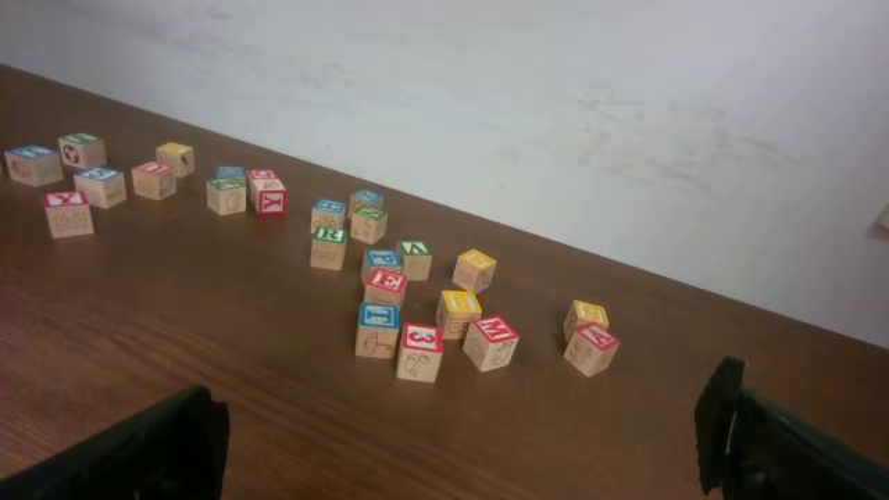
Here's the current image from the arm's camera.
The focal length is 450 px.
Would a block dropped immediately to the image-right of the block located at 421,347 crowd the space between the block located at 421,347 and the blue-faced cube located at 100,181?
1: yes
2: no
2
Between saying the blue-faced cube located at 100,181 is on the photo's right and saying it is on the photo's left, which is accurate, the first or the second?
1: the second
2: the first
1
